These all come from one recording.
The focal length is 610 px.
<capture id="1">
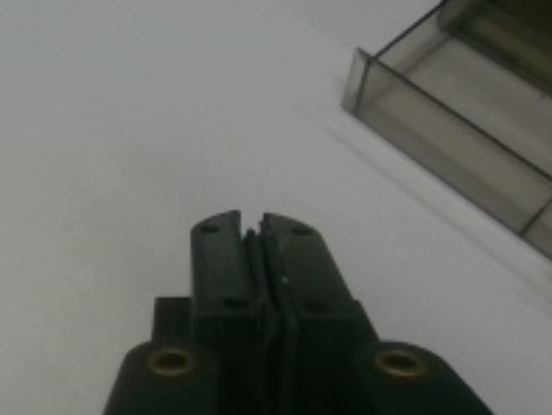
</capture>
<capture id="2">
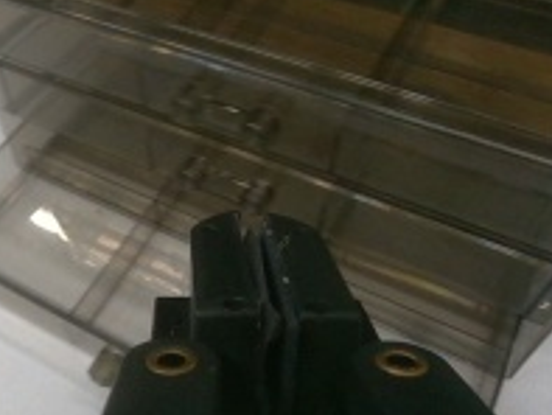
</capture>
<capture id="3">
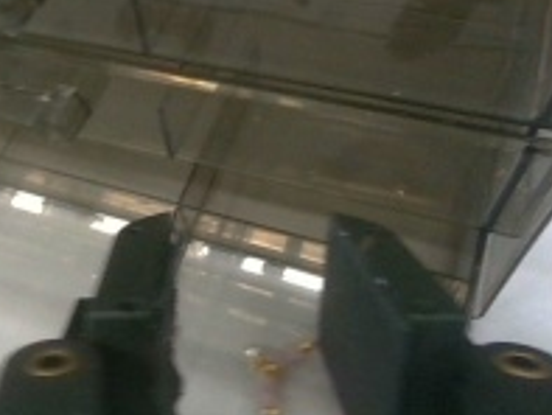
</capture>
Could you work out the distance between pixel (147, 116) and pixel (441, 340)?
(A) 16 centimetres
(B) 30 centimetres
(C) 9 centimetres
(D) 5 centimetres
C

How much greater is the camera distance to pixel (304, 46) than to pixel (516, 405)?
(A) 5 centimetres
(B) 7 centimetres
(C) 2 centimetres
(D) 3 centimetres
A

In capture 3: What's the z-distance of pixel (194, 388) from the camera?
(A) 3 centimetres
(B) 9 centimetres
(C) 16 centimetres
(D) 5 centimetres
C

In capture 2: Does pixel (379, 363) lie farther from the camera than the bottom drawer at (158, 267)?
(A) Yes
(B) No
B

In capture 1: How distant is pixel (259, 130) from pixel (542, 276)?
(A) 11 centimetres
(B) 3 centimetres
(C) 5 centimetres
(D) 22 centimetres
A

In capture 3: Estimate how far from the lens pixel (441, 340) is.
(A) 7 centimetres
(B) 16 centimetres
A

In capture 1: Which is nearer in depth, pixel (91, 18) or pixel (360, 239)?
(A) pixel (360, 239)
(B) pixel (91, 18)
A

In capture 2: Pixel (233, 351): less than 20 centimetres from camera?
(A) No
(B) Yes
B

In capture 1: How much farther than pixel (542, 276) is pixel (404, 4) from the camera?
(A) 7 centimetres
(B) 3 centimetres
A

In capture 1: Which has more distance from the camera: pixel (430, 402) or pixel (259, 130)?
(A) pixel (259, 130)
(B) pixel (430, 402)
A

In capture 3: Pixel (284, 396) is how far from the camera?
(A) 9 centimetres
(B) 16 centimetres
B

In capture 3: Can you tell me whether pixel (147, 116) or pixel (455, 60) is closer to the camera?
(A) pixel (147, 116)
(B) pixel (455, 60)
B

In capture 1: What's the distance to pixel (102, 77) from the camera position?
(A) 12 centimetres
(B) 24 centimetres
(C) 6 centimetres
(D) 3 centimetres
B

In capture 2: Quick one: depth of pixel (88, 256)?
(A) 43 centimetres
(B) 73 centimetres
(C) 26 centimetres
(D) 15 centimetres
C

